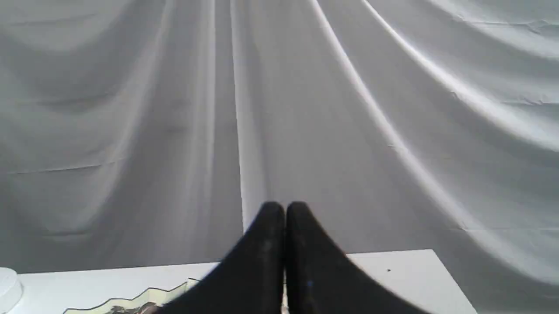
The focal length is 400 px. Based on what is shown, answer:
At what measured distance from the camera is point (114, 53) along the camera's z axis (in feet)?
4.435

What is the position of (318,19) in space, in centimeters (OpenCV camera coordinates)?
(10.9, -35.5, 122.6)

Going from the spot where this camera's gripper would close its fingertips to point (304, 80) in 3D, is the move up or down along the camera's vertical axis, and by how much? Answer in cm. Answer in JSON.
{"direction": "up", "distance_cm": 20.2}

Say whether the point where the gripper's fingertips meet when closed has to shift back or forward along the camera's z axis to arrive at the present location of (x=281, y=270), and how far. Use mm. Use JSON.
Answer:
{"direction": "back", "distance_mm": 28}

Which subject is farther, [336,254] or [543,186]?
[543,186]

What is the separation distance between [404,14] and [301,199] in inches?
26.73

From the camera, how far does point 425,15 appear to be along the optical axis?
1187mm

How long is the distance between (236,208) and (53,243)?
2.503ft

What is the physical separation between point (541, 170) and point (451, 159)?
0.275m

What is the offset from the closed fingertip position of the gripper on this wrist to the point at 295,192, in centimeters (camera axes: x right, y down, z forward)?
(4.2, 17.3, 122.1)

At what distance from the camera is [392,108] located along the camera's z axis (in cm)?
125.0

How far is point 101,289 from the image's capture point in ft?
2.225

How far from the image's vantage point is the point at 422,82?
4.010 feet

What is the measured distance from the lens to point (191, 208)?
1417 mm

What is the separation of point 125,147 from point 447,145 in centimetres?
109.9

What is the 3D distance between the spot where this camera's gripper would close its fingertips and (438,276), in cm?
58.4

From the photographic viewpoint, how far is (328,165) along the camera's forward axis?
131.0 cm

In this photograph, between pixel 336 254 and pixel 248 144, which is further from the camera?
pixel 248 144

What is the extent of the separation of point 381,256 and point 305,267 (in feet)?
2.181

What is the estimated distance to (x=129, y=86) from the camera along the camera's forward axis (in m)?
1.369

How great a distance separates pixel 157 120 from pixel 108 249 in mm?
556

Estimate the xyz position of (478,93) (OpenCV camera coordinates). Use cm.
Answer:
(59.9, -12.4, 121.9)

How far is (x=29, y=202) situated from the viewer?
1.525 metres

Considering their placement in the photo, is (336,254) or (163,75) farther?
(163,75)

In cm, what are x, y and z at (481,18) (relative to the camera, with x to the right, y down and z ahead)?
(58.7, -34.2, 117.5)
